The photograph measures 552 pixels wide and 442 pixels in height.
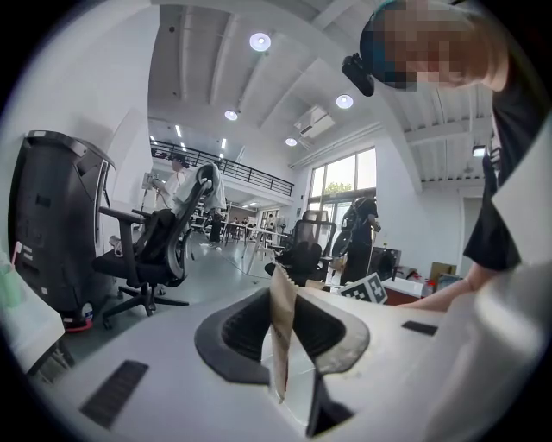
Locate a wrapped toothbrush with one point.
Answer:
(280, 332)

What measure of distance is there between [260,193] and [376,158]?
488.9 cm

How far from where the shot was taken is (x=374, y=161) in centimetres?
355.2

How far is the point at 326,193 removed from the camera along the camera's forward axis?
5.22 m

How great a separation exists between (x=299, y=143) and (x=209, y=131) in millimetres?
4433

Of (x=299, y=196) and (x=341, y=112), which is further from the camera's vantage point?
(x=299, y=196)

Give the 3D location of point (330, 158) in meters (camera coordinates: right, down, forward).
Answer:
(2.244, -2.632, 4.936)

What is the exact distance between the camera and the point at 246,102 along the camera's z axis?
13.973 feet

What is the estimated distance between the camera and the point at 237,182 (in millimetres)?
5570

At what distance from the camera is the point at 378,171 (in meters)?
3.31

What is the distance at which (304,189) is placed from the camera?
595.1cm

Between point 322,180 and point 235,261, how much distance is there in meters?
4.82

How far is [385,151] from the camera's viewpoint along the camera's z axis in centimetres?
307.2

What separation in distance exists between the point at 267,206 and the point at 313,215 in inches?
226.65

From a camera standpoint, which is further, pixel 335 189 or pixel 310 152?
pixel 310 152

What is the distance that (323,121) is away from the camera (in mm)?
3922

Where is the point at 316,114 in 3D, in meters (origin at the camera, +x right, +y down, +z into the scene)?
(1.401, -3.782, 3.740)

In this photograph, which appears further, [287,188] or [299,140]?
[287,188]
